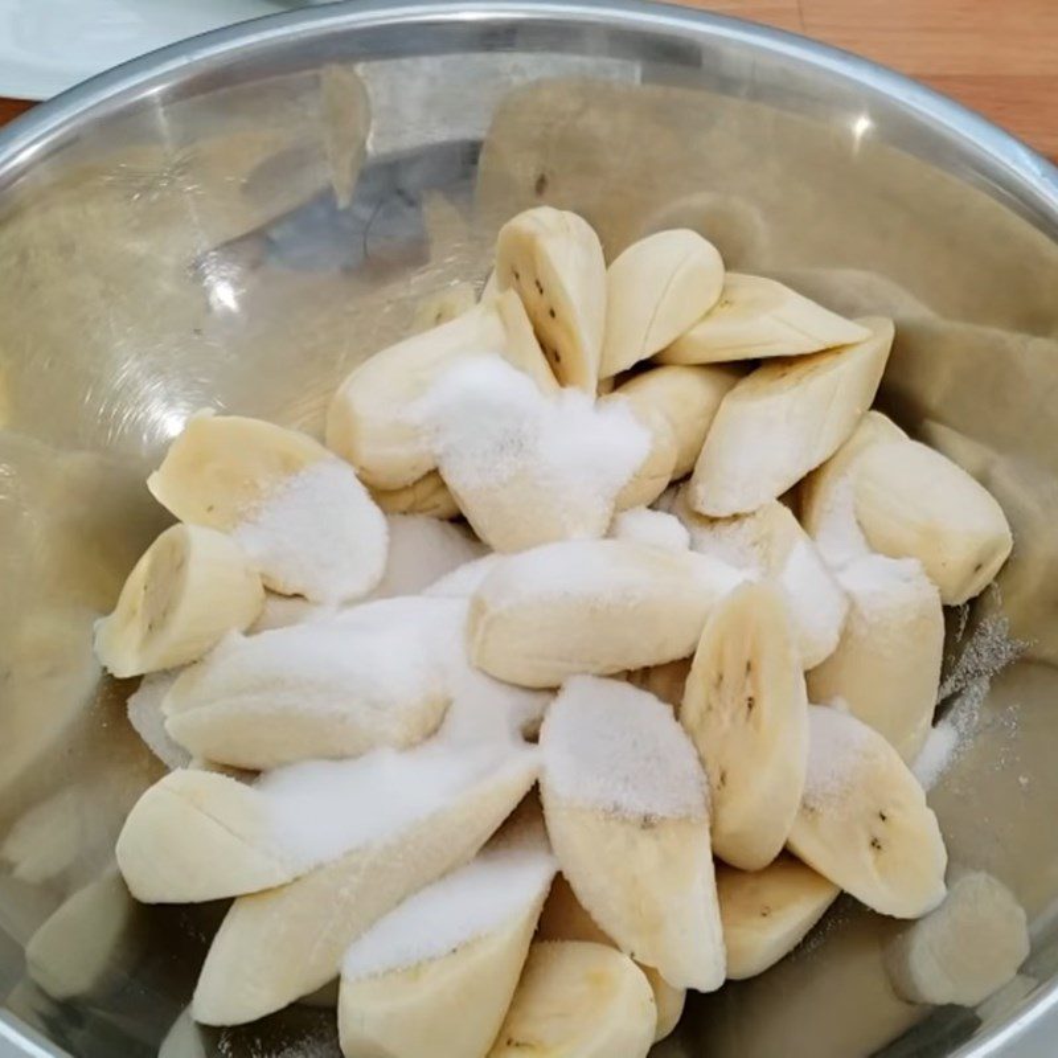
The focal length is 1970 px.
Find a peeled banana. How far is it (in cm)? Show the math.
Pixel: (632, 827)
Edge pixels: (579, 676), (701, 991)
Span in the image = sqrt((701 - 579)^2 + (991 - 676)^2) = 338 px
Actual span ≈ 6.2 cm
Distance from the camera = focal length * actual span / span in the image = 1970 * 6.2 / 338 = 36.1 cm
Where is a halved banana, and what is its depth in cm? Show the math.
Pixel: (349, 895)
Edge pixels: (193, 1009), (534, 761)
Span in the image = sqrt((534 - 193)^2 + (1009 - 761)^2) = 422 px
Actual span ≈ 7.7 cm
Distance from the camera = focal length * actual span / span in the image = 1970 * 7.7 / 422 = 35.9 cm
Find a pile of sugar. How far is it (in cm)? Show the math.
Pixel: (529, 448)
Edge pixels: (415, 406), (624, 483)
Span in the image = sqrt((624 - 415)^2 + (483 - 406)^2) = 223 px
Actual span ≈ 4.8 cm
Distance from the camera = focal length * actual span / span in the image = 1970 * 4.8 / 223 = 42.4 cm
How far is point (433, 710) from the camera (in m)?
0.39
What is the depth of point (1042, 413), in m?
0.42
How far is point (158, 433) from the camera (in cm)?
45.6
